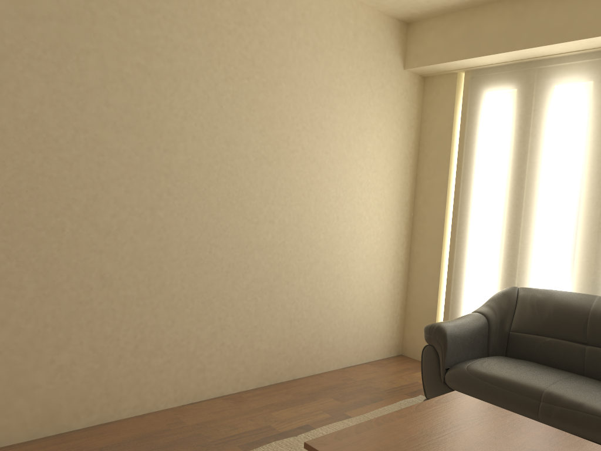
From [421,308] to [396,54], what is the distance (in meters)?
2.28

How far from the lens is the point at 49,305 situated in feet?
9.30

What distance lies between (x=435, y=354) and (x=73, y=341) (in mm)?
2239

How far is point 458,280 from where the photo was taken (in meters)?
4.47

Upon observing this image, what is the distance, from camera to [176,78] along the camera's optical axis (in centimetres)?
320

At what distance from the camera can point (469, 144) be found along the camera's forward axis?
14.5 ft

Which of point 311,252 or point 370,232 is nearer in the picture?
point 311,252

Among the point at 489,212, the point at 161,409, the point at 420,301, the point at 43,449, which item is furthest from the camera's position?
the point at 420,301

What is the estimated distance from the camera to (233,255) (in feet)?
11.8

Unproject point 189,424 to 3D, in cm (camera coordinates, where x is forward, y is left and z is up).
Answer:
(316, 67, -121)

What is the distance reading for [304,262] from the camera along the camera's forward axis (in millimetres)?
4025

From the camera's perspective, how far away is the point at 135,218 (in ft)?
10.2

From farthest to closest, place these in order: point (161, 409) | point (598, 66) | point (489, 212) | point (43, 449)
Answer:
1. point (489, 212)
2. point (598, 66)
3. point (161, 409)
4. point (43, 449)

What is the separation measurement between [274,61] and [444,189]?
1923mm

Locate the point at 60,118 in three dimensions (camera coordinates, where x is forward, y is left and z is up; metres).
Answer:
(2.79, 1.28, 0.57)

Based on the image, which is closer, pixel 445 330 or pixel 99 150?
pixel 99 150

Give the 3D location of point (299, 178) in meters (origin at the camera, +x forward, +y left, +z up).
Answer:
(3.92, 0.01, 0.35)

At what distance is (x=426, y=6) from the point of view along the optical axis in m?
4.15

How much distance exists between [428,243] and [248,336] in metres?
1.93

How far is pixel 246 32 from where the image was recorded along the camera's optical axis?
11.5 ft

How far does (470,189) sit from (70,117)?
3.12m

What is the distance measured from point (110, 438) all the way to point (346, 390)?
1.72 m
